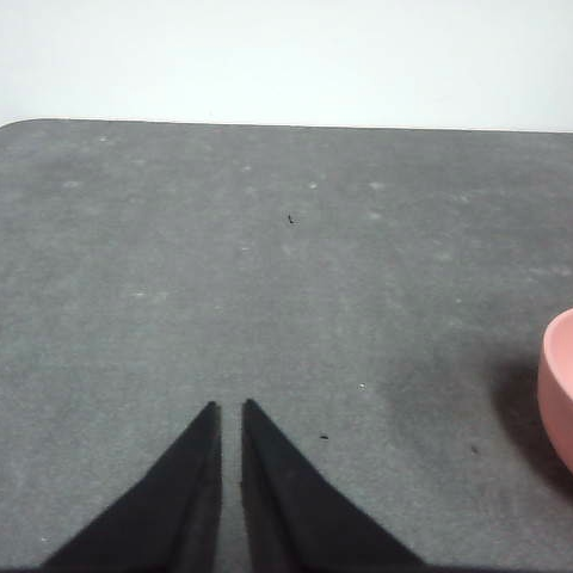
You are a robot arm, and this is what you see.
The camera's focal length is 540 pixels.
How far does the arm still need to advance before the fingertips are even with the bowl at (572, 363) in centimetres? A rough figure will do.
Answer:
14
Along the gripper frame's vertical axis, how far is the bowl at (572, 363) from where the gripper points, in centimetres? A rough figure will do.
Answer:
down by 6
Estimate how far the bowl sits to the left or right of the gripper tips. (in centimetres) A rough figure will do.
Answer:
right by 17
